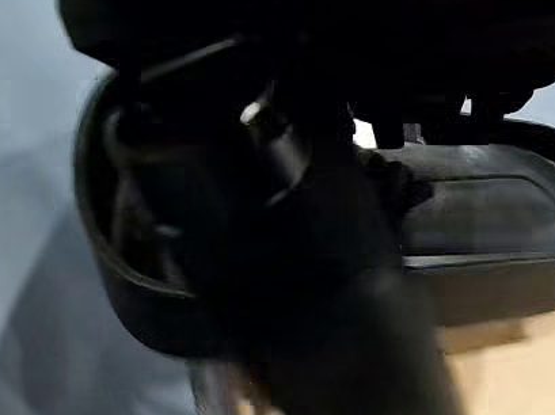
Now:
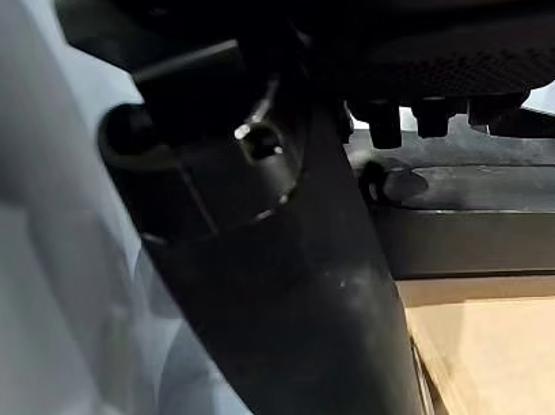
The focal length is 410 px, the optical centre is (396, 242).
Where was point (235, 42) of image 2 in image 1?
on the gripper
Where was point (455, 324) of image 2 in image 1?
hidden
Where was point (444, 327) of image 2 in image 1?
hidden
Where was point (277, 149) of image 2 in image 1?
on the gripper
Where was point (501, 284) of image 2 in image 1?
hidden
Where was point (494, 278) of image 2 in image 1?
hidden
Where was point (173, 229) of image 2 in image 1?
on the gripper
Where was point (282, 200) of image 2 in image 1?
on the gripper
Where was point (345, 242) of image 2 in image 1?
on the gripper
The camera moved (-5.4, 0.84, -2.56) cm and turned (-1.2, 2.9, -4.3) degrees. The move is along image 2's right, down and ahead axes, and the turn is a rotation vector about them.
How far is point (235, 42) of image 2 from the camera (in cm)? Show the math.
Match in image 1: it moves with the camera, so can't triangulate
Depth ≈ 5.6 cm
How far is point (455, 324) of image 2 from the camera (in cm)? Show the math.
Match in image 1: hidden, so can't triangulate
Depth ≈ 15.2 cm
